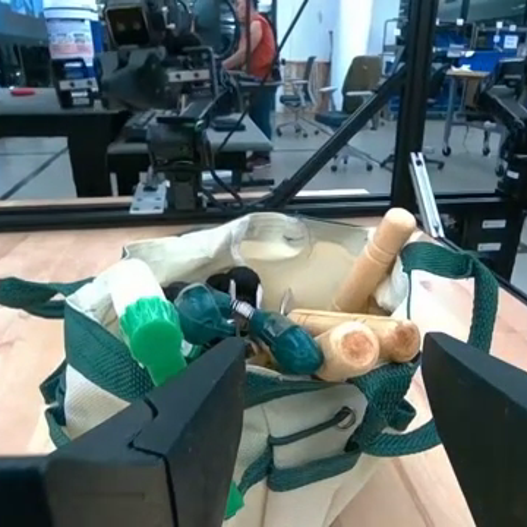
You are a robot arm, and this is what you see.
To get my fingers lined up with the green spray bottle at column 154, row 337, which way and how far do I move sideways in centimeters?
left by 4.4 cm
how far in front of the tool tip is the green spray bottle at column 154, row 337, along the approach
Give it in centimeters.
1.2 cm
The gripper tips — how far from the wooden-handled tools at column 359, row 347 in centimeters?
4.5 cm
